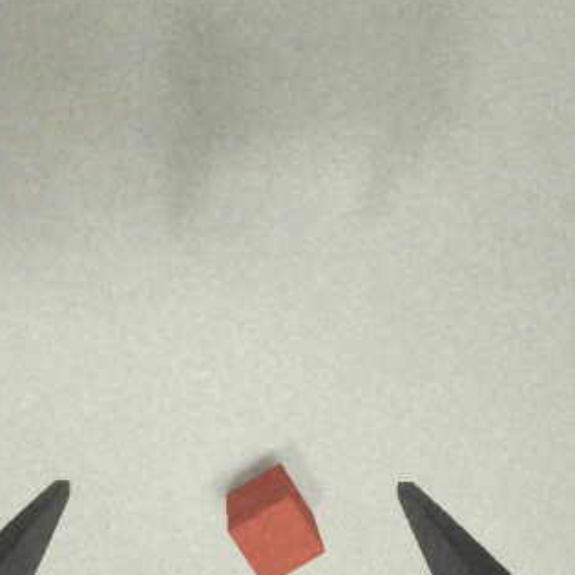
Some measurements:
<question>Distance of the cube seen at (272,524) relative to the surface at (243,480) in centimetres? Format: JSON</question>
<answer>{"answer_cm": 3.1}</answer>
<question>Distance of the surface at (548,420) relative to the surface at (234,345) in centimetres? Format: JSON</question>
<answer>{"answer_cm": 14.8}</answer>
<question>Distance of the surface at (134,15) relative to the surface at (41,148) in centimetres? Format: JSON</question>
<answer>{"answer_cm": 6.6}</answer>
<question>Distance of the surface at (417,185) relative to the surface at (8,183) in centimetres? Format: JSON</question>
<answer>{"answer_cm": 17.3}</answer>
<question>camera to the cube seen at (272,524) distance pls
Give it in centimetres. Format: JSON</question>
<answer>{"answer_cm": 22.0}</answer>
<question>Tell me the distance between the camera and the surface at (134,15). Give it in centimetres. Format: JSON</question>
<answer>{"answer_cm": 20.9}</answer>
